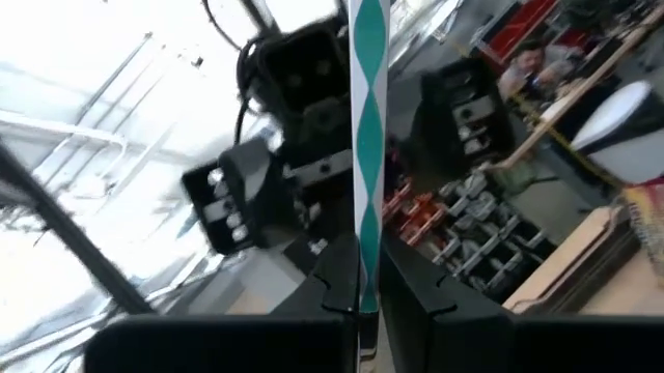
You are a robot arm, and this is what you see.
is the stick at pixel (369, 123) more distant from the lens than the point at (523, 214)
Return a boolean.
Answer: False
is the point at (408, 128) more distant from the lens than the point at (23, 38)
Return a boolean.
Answer: False
is the point at (211, 125) more distant from the lens than the point at (226, 169)
Return a boolean.
Answer: True
Give me the depth of the point at (128, 161).
Answer: Around 3.18 m.
Check whether the distance from the camera to the point at (563, 187) is below 5 m. Return a boolean.
Answer: True
